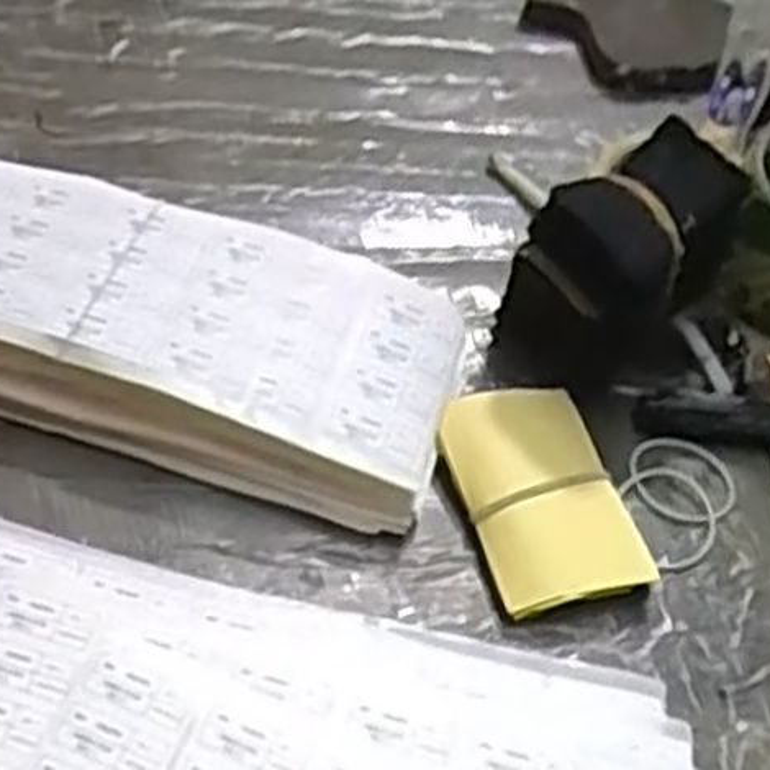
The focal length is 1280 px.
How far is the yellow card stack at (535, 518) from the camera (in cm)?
50.3
